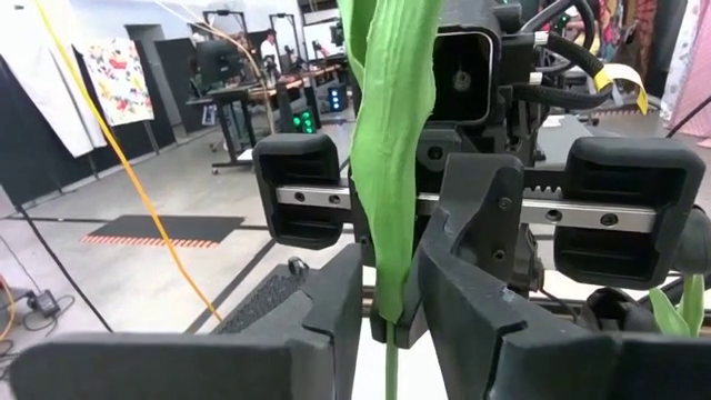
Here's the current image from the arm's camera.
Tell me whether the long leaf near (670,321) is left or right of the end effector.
Right
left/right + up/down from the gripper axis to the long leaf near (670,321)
Right: 20.7 centimetres / down: 10.7 centimetres
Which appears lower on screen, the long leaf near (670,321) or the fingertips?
The long leaf near (670,321)
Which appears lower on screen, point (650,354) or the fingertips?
Point (650,354)
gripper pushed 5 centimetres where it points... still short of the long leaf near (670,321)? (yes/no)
Yes
